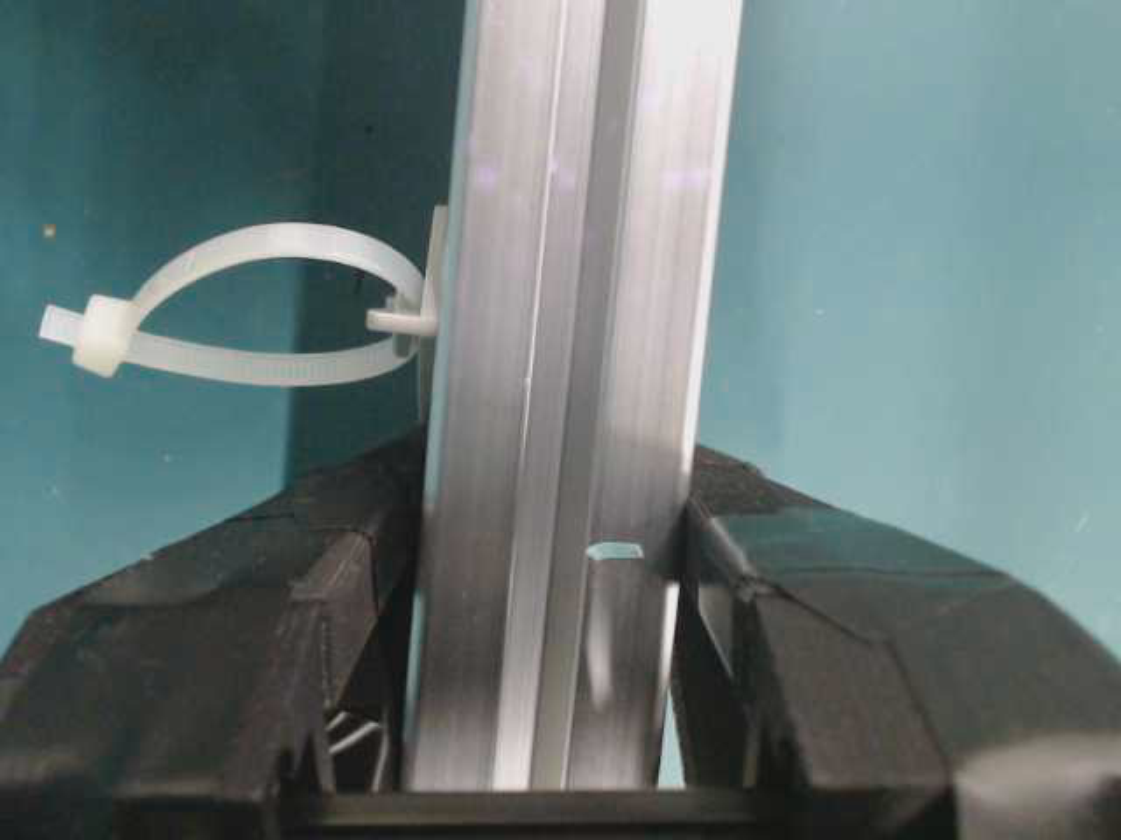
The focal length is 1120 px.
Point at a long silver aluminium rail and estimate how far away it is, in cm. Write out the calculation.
Position in the image: (598, 100)
Edges: (435, 382), (695, 405)
Size in the image = sqrt((695 - 435)**2 + (405 - 382)**2) = 261 px
Real size ~ 2.6 cm
Distance = focal length * real size / size in the image = 1120 * 2.6 / 261 = 11.2 cm
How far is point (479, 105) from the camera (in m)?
0.108
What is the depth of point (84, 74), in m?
0.167
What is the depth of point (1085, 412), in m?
0.187
